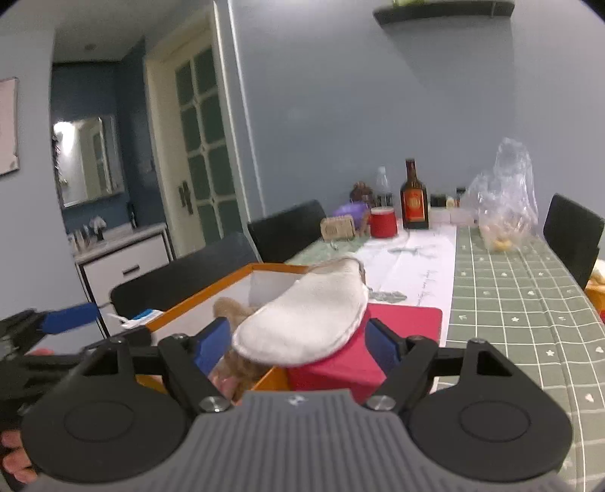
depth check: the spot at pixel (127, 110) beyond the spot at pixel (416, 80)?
yes
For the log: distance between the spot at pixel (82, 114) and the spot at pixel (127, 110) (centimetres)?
43.0
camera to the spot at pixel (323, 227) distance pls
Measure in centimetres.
96.8
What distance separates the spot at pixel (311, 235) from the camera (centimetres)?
103.3
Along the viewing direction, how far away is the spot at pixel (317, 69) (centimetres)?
106.1
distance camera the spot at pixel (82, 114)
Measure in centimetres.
161.7
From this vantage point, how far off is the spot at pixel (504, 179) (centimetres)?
71.3
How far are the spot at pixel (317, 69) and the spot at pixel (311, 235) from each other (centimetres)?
74.9
